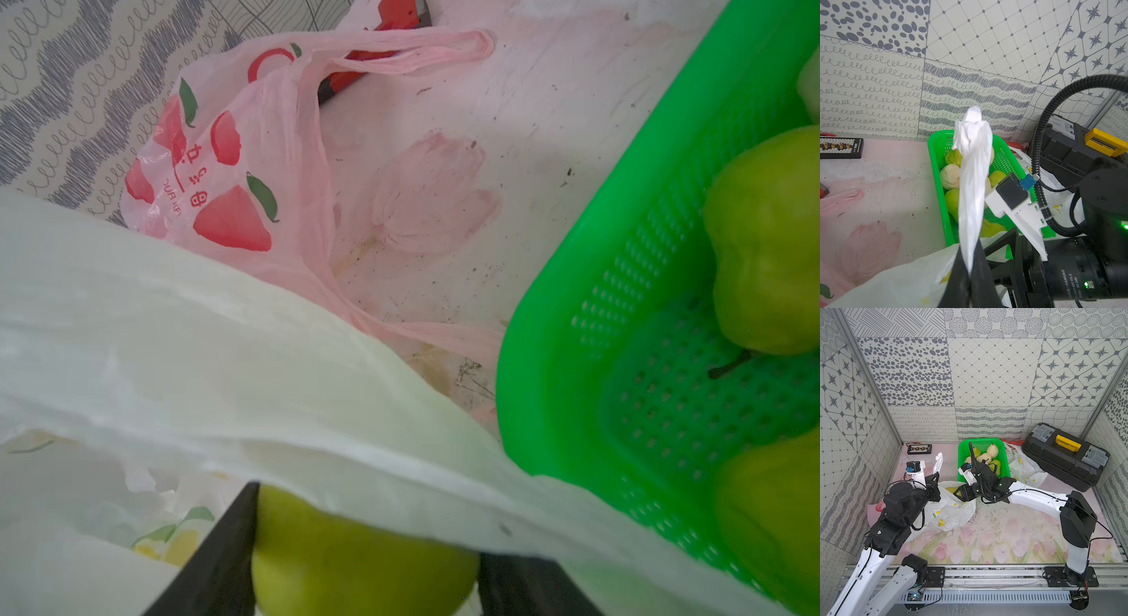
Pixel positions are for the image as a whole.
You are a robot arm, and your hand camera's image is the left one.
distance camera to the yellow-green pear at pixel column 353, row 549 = 7.5 centimetres
